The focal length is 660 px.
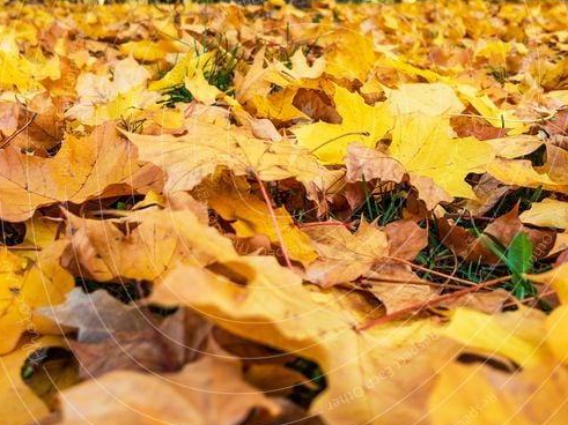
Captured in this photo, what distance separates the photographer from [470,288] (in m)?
0.56

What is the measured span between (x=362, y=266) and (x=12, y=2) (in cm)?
393

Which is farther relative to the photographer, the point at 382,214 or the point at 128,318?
the point at 382,214

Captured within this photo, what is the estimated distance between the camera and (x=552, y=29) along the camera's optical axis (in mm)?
2109

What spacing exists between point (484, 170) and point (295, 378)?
0.39 meters

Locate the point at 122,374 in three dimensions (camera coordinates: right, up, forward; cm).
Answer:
(-9, -9, 38)

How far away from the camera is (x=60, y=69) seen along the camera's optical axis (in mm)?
1261

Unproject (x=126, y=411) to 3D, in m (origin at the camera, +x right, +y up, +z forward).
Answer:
(-0.09, -0.11, 0.38)

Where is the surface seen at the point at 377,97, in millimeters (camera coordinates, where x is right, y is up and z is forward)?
(154, 190, 1078)

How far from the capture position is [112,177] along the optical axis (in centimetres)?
68

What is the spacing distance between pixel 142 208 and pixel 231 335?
0.85ft

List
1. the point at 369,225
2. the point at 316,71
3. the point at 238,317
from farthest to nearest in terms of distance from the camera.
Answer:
the point at 316,71, the point at 369,225, the point at 238,317

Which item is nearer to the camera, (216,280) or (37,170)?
(216,280)

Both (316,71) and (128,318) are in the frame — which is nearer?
(128,318)

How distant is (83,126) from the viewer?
0.91 m

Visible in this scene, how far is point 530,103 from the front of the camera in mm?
1051

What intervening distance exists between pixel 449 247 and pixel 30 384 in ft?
1.38

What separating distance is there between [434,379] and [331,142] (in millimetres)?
426

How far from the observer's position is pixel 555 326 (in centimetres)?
41

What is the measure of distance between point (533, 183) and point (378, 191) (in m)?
0.18

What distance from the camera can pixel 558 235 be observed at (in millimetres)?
638

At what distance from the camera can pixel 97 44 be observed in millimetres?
1653

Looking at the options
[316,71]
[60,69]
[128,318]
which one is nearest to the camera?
[128,318]
